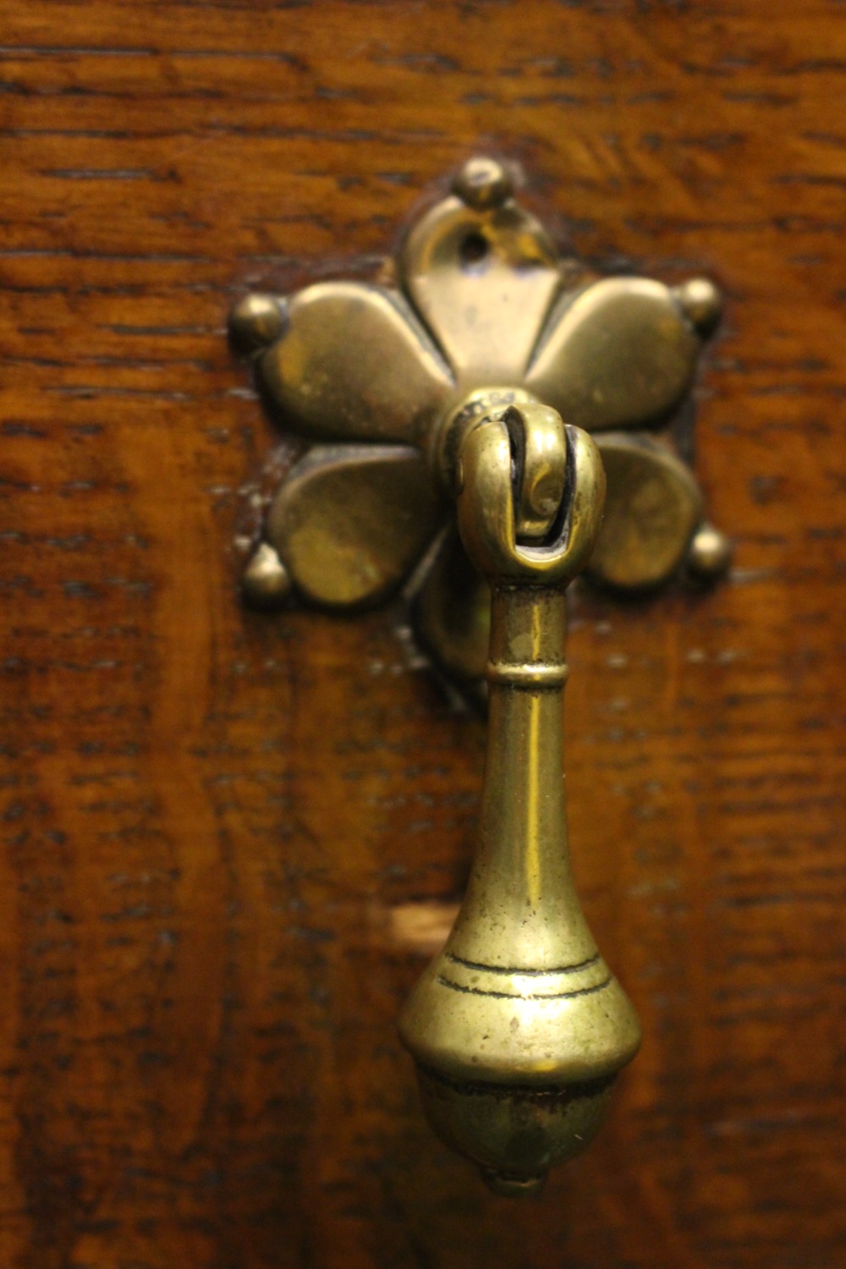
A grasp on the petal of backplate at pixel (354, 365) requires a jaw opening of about 0.011 m.
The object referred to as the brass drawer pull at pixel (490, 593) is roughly 0.069 m long.
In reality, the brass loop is 0.009 m wide.
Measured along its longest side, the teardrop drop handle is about 0.048 m.
